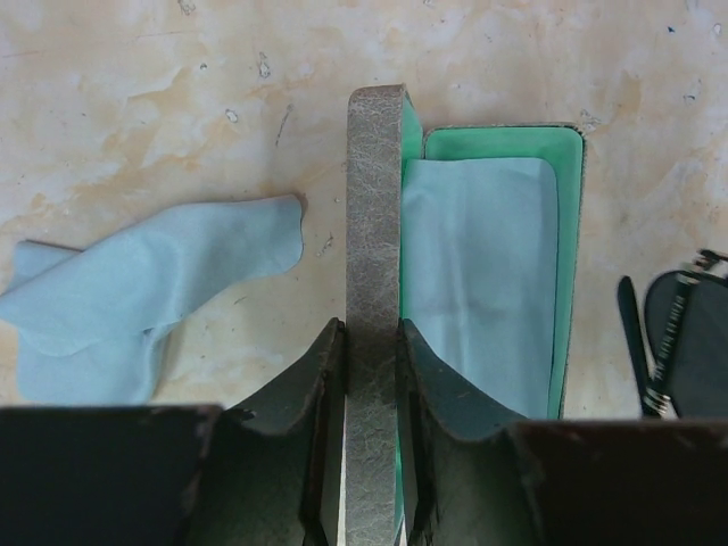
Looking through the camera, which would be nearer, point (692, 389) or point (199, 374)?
point (692, 389)

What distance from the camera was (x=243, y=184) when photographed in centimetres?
19.5

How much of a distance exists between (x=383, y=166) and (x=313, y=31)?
3.98 inches

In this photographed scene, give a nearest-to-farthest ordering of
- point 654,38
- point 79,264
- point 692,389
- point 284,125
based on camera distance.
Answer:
point 692,389 → point 79,264 → point 284,125 → point 654,38

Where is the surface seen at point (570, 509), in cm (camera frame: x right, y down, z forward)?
(1.3, 1.6, 3.0)

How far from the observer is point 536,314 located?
0.201 meters

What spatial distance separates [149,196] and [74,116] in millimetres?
43

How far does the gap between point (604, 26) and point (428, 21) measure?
8.7 cm

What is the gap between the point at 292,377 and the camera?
0.317 feet

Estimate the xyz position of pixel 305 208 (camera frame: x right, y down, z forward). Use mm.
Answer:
(-29, -29, 200)

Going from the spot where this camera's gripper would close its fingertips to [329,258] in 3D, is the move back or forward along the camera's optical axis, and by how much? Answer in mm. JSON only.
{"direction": "forward", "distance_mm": 55}

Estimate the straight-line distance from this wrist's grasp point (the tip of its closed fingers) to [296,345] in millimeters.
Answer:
69

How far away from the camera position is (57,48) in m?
0.177

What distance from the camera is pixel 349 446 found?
13.8 centimetres

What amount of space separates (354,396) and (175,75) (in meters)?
0.151

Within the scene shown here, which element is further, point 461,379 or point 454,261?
point 454,261

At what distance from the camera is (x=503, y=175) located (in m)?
0.197

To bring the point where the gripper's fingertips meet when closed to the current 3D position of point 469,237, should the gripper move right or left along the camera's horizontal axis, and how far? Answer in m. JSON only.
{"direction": "right", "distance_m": 0.044}

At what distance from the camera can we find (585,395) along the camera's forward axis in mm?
233

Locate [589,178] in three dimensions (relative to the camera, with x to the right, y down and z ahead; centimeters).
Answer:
(10.9, -4.7, 21.9)

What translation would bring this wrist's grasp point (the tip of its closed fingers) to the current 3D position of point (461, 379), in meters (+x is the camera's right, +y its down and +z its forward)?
(0.019, 0.004, -0.054)

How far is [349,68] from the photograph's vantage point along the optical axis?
19.5cm

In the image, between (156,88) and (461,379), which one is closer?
(461,379)

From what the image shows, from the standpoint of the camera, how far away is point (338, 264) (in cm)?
20.5

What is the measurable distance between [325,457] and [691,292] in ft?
0.333

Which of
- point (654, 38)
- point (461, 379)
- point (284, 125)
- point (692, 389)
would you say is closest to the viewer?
point (461, 379)

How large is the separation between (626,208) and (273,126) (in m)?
0.177
